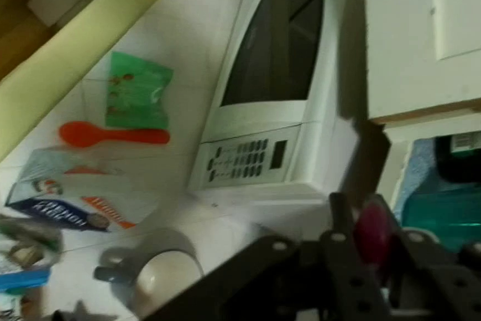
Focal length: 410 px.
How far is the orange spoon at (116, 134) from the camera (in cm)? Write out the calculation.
Actual span ≈ 15.2 cm
Opposite edges: (58, 134), (170, 134)
Span in the image = 170 - 58 = 112 px
Distance = focal length × actual span / span in the image = 410 × 15.2 / 112 = 55.6 cm
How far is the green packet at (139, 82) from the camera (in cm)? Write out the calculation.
Actual span ≈ 10.1 cm
Opposite edges: (135, 128), (142, 58)
Span in the image = √((142 - 135)² + (128 - 58)²) = 70 px
Distance = focal length × actual span / span in the image = 410 × 10.1 / 70 = 59.2 cm
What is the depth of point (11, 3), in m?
1.31
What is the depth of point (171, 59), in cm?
63.2
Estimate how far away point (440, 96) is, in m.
0.35
